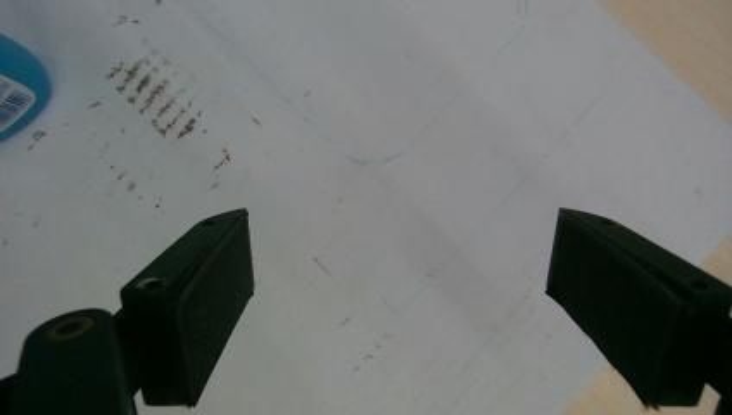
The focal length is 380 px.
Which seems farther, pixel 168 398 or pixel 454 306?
pixel 454 306

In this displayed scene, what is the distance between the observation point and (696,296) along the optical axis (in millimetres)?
62

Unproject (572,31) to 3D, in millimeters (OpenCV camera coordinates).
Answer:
(146, -124, 263)

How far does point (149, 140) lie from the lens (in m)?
0.257

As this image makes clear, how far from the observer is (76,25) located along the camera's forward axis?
262 millimetres

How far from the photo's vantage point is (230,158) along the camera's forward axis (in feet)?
0.840

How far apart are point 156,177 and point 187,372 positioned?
0.735ft

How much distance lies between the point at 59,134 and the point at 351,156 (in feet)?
0.664

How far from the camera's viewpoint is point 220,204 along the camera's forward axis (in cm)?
25.4

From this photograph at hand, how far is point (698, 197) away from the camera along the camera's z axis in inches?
10.09

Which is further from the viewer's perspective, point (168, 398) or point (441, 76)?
point (441, 76)

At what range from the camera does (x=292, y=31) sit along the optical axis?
0.262m

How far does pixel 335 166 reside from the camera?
25.6 cm

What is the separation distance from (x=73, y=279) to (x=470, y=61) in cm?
30.9

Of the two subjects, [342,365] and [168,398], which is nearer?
[168,398]

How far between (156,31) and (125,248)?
0.152 meters

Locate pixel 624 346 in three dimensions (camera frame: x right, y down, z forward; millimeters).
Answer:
(52, 28, 75)
